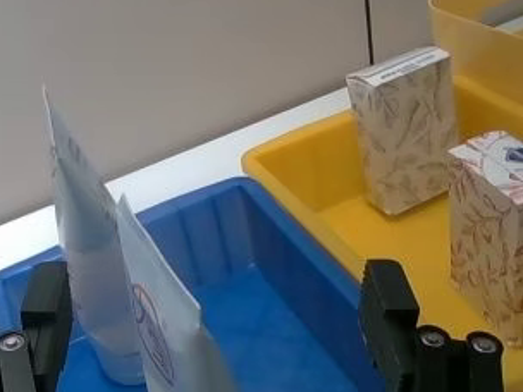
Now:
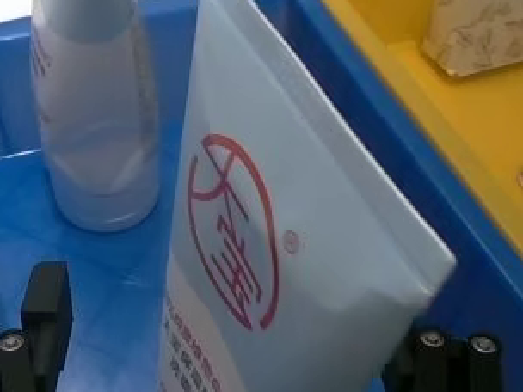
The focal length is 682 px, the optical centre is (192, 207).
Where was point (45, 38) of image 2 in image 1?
[66, 254]
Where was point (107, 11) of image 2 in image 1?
[96, 230]
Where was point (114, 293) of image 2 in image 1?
out of view
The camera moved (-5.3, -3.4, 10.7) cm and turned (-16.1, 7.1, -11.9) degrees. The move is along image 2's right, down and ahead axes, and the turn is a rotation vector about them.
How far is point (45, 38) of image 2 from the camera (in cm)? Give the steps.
In image 1: (66, 254)
Lens distortion: small
Without the rotation = (66, 254) rotated by (16.1, -7.1, 11.9) degrees = (-15, 21)
Shift in x = -15 - 45 = -60 px
Pixels from centre = -15 - 192 = -207 px
Depth = (focal length * move right - pixels from centre * move ahead) / shift = (682 * (-5.3) - (-207) * 10.7) / (-60) = (-3614.6 - (-2214.9)) / (-60) = -1399.7 / (-60) = 23.3 cm
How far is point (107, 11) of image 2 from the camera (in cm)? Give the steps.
In image 1: (96, 230)
Lens distortion: small
Without the rotation = (96, 230) rotated by (16.1, -7.1, 11.9) degrees = (21, 3)
Shift in x = 21 - 107 = -86 px
Pixels from centre = 21 - 192 = -171 px
Depth = (focal length * move right - pixels from centre * move ahead) / shift = (682 * (-5.3) - (-171) * 10.7) / (-86) = (-3614.6 - (-1829.7)) / (-86) = -1784.9 / (-86) = 20.8 cm
